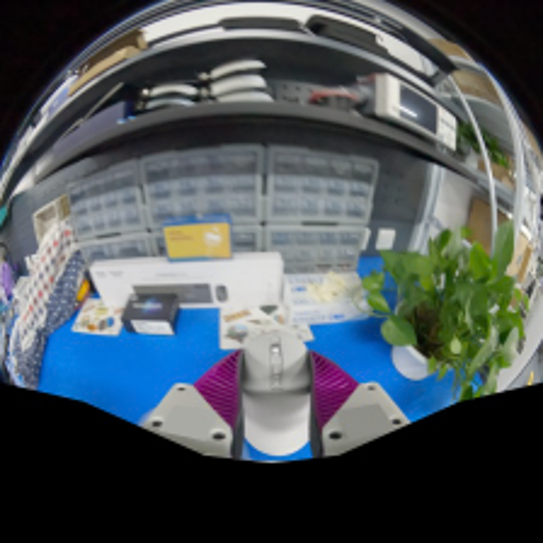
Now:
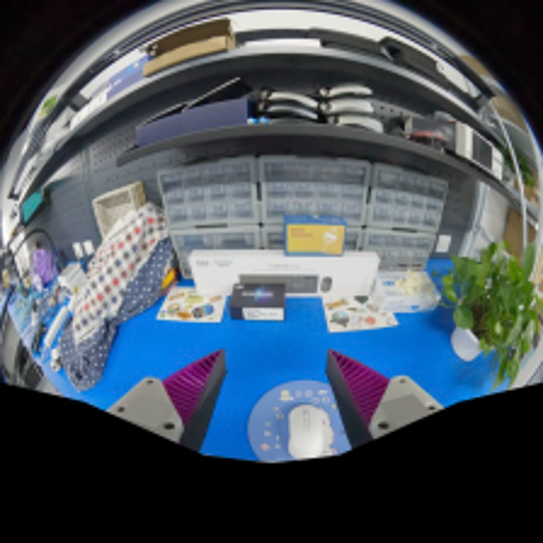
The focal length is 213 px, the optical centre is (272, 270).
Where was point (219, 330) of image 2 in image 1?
[116, 344]
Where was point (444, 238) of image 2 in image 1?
[386, 233]
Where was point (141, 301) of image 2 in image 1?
[61, 313]
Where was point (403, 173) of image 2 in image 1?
[310, 153]
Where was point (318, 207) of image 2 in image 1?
[204, 205]
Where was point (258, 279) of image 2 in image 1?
[148, 290]
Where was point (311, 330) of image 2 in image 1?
[201, 347]
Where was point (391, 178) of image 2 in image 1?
[293, 161]
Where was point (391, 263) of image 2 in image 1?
[308, 264]
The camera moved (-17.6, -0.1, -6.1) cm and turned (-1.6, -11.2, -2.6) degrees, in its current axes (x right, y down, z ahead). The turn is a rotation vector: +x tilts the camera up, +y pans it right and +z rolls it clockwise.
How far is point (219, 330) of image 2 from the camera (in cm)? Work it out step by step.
Match in image 1: (116, 344)
Lens distortion: too large to triangulate
Depth by eye ≈ 52.6 cm
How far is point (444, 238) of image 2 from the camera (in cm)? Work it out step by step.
Match in image 1: (386, 233)
Lens distortion: too large to triangulate
Depth by eye ≈ 68.9 cm
